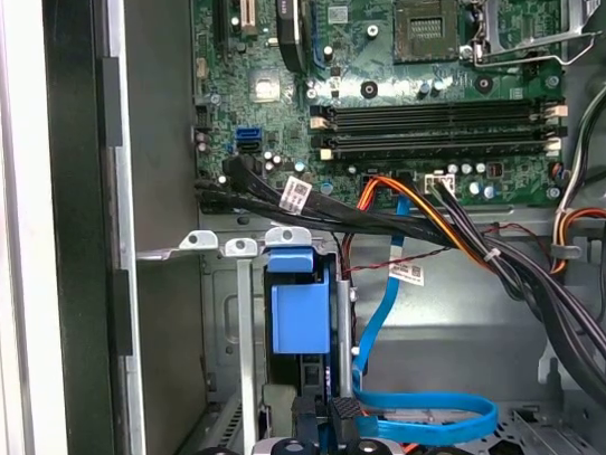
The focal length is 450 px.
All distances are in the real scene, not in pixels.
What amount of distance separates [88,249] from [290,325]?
78 mm

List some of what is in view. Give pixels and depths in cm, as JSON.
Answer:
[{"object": "disk", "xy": [300, 320], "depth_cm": 16.6}, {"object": "motherboard", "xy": [432, 97], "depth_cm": 30.2}]

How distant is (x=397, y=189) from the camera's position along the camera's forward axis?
0.266m

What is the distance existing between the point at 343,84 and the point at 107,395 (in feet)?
0.786

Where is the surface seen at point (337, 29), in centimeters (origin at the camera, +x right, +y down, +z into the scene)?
(2.3, -13.5, 30.7)

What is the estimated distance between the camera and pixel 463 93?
0.300 meters

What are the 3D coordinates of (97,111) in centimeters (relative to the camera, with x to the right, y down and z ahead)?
(-7.2, -4.1, 15.6)

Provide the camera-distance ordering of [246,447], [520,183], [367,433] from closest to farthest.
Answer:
[367,433], [246,447], [520,183]

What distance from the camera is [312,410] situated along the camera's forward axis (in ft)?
0.488

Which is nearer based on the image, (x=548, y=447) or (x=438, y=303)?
(x=548, y=447)

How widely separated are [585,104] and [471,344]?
18.2 centimetres

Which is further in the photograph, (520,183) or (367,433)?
(520,183)

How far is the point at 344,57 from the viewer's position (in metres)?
0.307

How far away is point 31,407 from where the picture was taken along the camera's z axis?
13.52 inches

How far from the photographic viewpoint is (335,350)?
0.176 meters

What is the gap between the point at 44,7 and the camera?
156 millimetres

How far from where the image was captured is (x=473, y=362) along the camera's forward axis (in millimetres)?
319

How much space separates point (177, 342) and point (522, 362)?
24.2 centimetres
